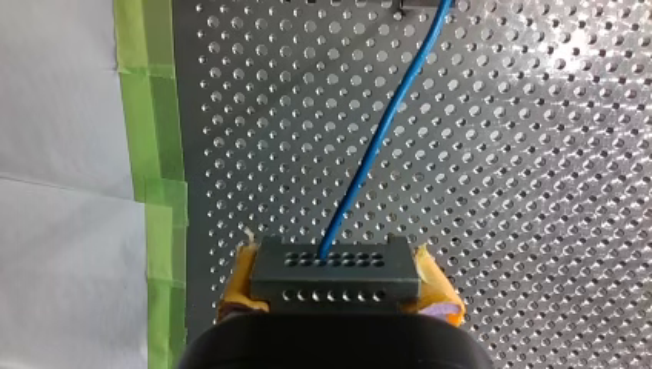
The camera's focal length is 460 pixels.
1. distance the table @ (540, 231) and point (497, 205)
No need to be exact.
2 inches
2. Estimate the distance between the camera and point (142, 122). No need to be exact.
16 inches
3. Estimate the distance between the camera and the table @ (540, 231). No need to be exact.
16 inches
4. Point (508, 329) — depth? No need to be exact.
18 inches
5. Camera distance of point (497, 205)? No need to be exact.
16 inches
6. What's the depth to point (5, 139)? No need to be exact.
17 inches
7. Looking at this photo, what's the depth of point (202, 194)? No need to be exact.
17 inches
